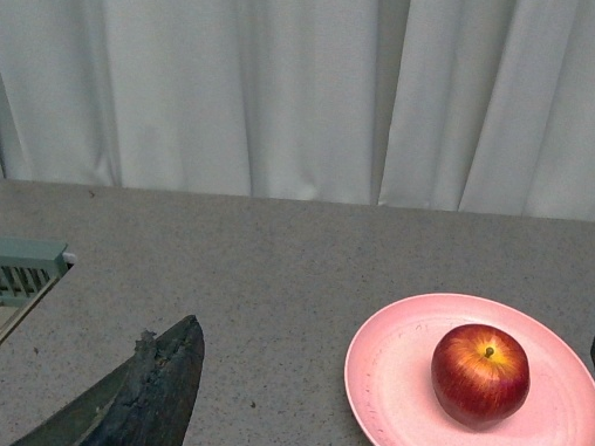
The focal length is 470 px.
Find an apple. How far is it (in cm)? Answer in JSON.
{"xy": [480, 364], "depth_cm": 36.9}
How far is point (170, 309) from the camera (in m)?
0.511
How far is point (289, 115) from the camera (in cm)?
66.6
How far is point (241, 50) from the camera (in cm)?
62.1
